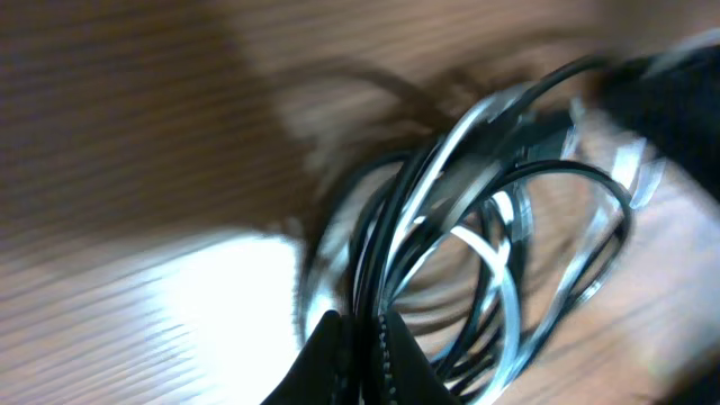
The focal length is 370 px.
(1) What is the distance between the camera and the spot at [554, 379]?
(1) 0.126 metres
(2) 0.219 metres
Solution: 2
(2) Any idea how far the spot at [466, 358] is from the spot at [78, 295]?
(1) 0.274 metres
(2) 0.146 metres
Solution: 2
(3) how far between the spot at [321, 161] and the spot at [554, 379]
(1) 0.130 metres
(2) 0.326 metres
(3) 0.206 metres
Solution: 3
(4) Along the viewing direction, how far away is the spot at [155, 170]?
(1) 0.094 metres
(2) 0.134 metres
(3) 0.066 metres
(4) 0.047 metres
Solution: 1
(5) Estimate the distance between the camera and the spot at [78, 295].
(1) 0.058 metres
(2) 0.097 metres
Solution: 2
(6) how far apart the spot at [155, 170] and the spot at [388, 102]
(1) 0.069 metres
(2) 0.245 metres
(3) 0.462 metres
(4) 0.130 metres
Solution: 1
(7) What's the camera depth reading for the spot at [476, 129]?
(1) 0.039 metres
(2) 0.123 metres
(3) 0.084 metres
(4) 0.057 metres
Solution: 2
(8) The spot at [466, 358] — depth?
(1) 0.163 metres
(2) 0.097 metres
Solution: 1
